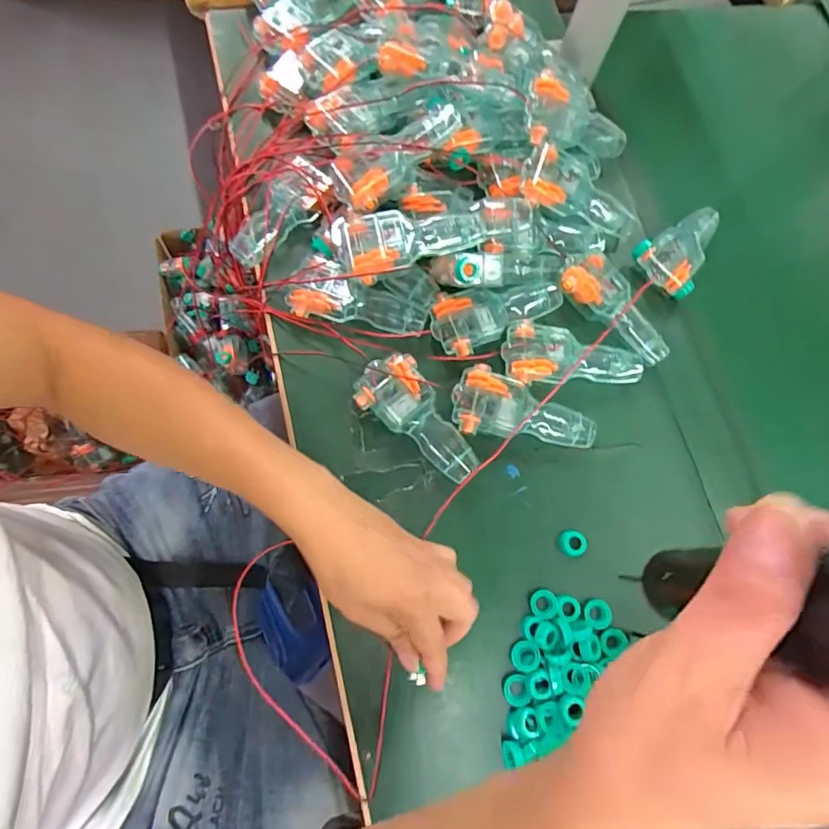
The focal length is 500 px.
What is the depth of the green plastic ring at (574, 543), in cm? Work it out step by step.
Edges: (557, 544), (588, 544)
Actual size: about 2.6 cm
Size in the image = 588 - 557 = 31 px
Depth = focal length * actual size / size in the image = 500 * 2.6 / 31 = 41.9 cm
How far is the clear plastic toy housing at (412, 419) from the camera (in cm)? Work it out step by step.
Edges: (363, 371), (479, 463)
Actual size: about 12.7 cm
Size in the image = sqrt((479 - 363)^2 + (463 - 371)^2) = 148 px
Depth = focal length * actual size / size in the image = 500 * 12.7 / 148 = 42.9 cm
